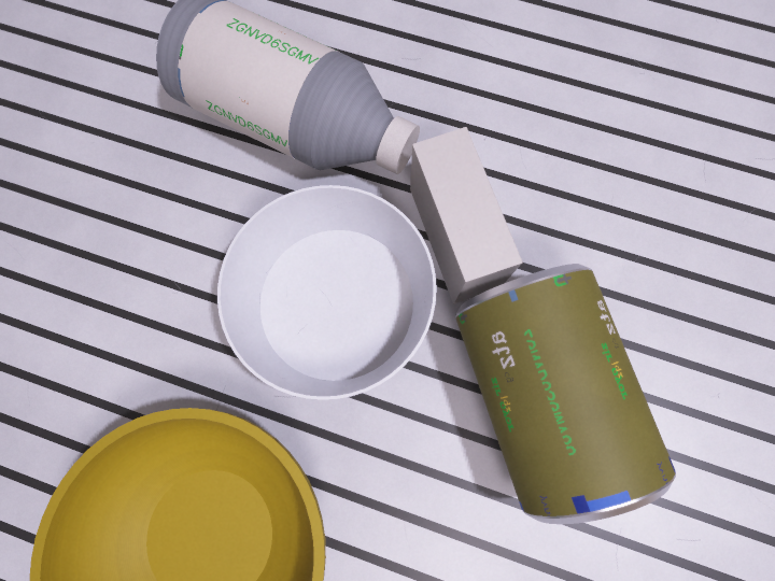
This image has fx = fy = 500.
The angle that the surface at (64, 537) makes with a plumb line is 16°.
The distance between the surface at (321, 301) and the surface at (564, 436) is 156 mm.
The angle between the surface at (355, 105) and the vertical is 56°.
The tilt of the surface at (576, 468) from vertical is 68°.
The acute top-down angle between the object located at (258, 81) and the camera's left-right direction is 28°.
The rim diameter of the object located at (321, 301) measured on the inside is 111 mm.
